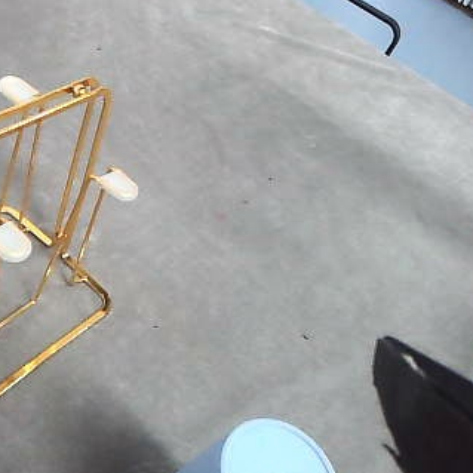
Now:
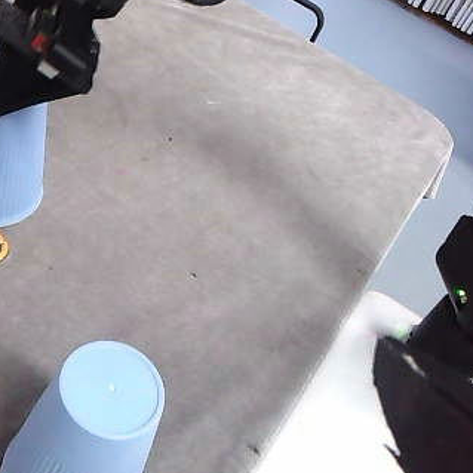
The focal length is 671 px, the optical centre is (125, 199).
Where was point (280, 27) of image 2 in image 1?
[376, 52]
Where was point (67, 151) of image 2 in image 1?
[165, 192]
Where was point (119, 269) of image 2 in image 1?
[226, 329]
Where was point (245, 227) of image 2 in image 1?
[355, 282]
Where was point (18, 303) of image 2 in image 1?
[124, 367]
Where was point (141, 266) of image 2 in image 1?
[249, 326]
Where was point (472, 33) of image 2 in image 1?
out of view
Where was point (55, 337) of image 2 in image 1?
[164, 408]
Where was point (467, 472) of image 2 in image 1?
on the gripper
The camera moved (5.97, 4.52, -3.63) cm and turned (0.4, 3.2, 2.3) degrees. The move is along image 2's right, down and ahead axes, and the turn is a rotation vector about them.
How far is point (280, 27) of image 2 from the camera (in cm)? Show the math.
Match in image 1: (376, 52)
Lens distortion: small
With the camera's turn undone = (376, 52) rotated by (-0.4, -3.2, -2.3) degrees = (328, 51)
Parallax in x = 328 − 280 = 48 px
Pixels from centre = 328 − 125 = 203 px
Depth = (focal length × move right − pixels from centre × move ahead) / parallax = (671 × 5.97 − 203 × (-3.63)) / 48 = (4005.87 − (-736.89)) / 48 = 4742.76 / 48 = 98.8 cm
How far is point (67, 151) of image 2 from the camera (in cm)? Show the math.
Match in image 1: (165, 192)
Lens distortion: small
With the camera's turn undone = (165, 192) rotated by (-0.4, -3.2, -2.3) degrees = (127, 196)
Parallax in x = 127 − 67 = 60 px
Pixels from centre = 127 − 125 = 2 px
Depth = (focal length × move right − pixels from centre × move ahead) / parallax = (671 × 5.97 − 2 × (-3.63)) / 60 = (4005.87 − (-7.26)) / 60 = 4013.13 / 60 = 66.9 cm
